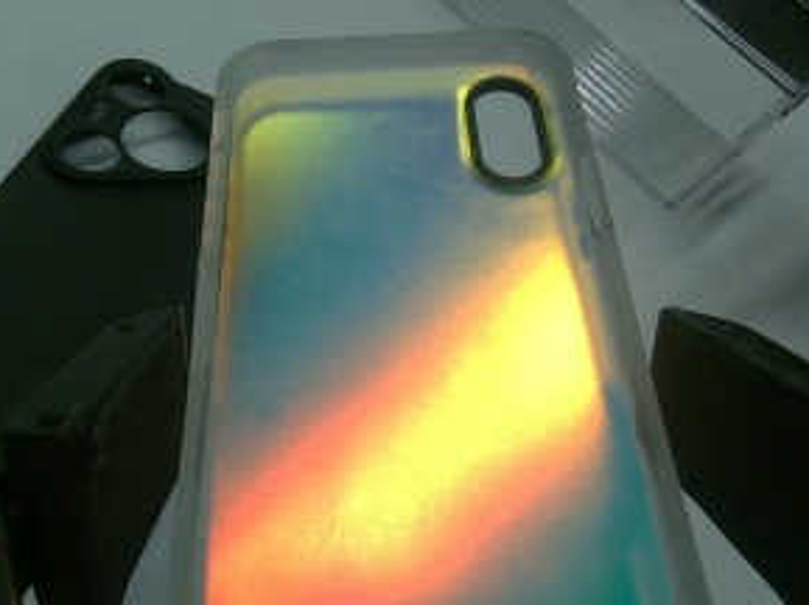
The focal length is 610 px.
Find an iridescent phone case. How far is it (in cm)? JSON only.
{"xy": [432, 525], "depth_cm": 7.7}
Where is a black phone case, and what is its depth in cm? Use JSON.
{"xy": [74, 253], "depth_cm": 17.6}
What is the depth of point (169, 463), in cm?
8.8
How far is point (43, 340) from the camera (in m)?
0.162
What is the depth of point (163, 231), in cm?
18.9
